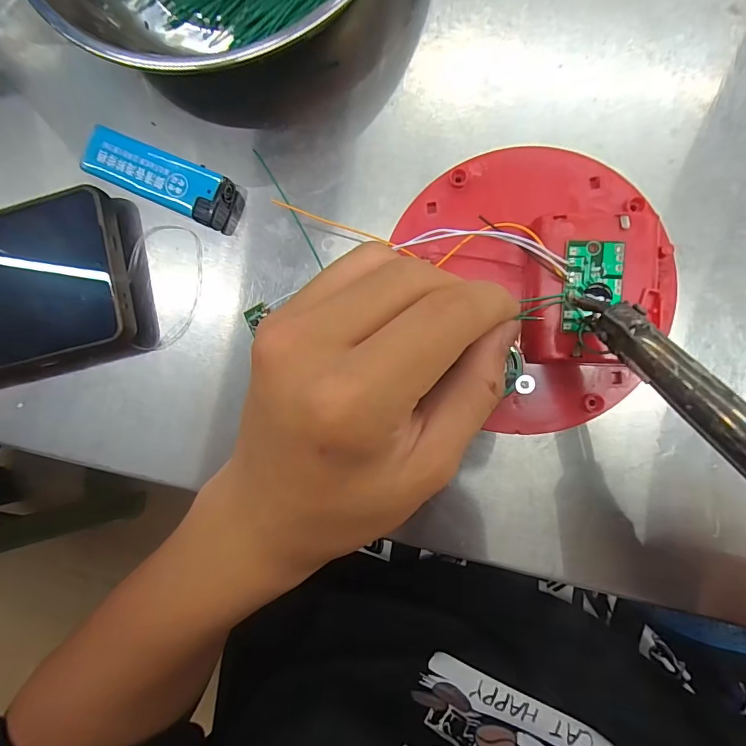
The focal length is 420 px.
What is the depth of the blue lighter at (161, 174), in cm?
20.5
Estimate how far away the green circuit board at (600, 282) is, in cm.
16.4
